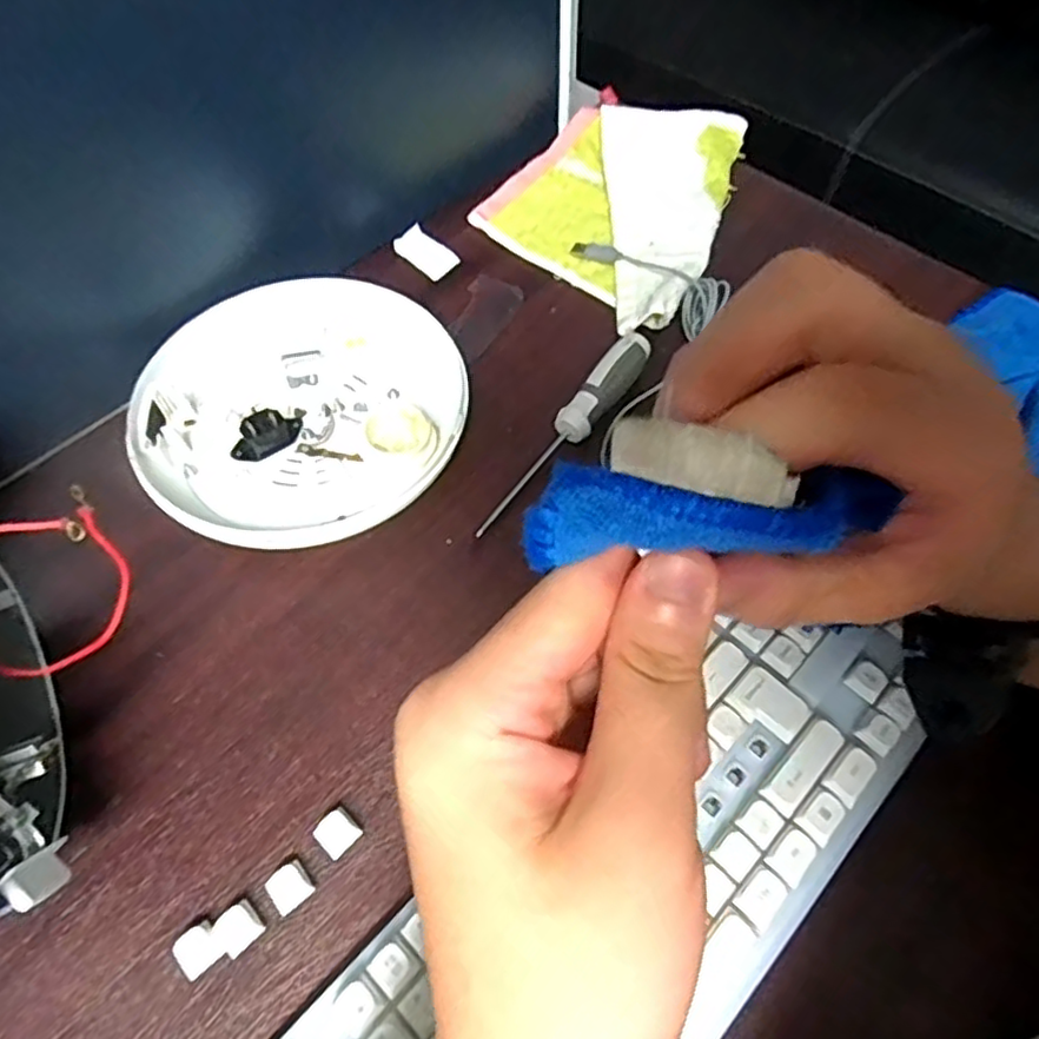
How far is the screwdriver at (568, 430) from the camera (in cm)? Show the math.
Edges: (642, 335), (479, 539)
Real size across the view ≈ 16.6 cm
Apparent size = √((642 - 479)² + (539 - 335)²) = 261 px
Focal length ≈ 740 px
Depth = focal length × real size / apparent size = 740 × 16.6 / 261 = 47.1 cm
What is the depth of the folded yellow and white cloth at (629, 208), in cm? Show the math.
Edges: (731, 113), (593, 297)
Real size across the view ≈ 18.4 cm
Apparent size = √((731 - 593)² + (297 - 113)²) = 230 px
Depth = focal length × real size / apparent size = 740 × 18.4 / 230 = 59.2 cm
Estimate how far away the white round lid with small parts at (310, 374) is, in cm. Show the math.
Edges: (126, 408), (469, 408)
Real size across the view ≈ 22.1 cm
Apparent size = 469 - 126 = 343 px
Depth = focal length × real size / apparent size = 740 × 22.1 / 343 = 47.7 cm
